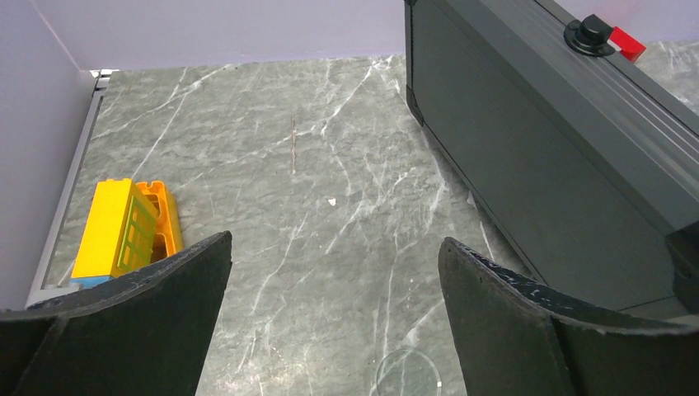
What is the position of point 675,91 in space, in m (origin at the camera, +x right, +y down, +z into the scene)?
(0.530, -0.177, 0.570)

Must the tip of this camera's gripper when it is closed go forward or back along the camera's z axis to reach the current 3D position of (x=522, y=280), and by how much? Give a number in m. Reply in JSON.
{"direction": "back", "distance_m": 0.053}

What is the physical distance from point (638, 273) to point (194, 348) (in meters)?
0.250

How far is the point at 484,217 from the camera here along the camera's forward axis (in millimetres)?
443

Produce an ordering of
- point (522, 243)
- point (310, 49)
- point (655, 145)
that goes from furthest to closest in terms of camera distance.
point (310, 49), point (522, 243), point (655, 145)

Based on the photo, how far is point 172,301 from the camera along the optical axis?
0.099 meters

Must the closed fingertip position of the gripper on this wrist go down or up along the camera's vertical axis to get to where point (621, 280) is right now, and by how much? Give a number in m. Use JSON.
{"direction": "down", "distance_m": 0.036}

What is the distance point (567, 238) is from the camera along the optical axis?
10.67 inches

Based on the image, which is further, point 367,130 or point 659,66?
point 659,66

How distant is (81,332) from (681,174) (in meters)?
0.243

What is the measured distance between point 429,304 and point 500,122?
208mm

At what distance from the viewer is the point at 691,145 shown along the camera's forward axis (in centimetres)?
17.9

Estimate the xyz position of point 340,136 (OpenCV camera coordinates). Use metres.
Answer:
(-0.012, -0.089, 0.500)

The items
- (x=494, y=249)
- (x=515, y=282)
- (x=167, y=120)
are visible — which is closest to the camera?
(x=515, y=282)

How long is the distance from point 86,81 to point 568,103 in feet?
2.185

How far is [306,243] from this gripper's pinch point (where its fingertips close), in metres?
0.275

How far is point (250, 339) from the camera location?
0.365 metres

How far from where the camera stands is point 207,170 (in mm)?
466

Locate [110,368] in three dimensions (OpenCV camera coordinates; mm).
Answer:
(-50, 35, 74)

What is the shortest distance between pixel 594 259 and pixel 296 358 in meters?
0.278

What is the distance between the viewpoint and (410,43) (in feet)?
1.193

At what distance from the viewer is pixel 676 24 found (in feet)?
2.000

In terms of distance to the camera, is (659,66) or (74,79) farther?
(659,66)

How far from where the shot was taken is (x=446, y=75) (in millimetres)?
328

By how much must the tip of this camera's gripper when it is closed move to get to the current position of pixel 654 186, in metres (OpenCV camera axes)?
(0.162, -0.024, 0.031)

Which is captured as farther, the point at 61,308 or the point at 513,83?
the point at 513,83

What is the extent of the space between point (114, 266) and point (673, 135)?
401 mm
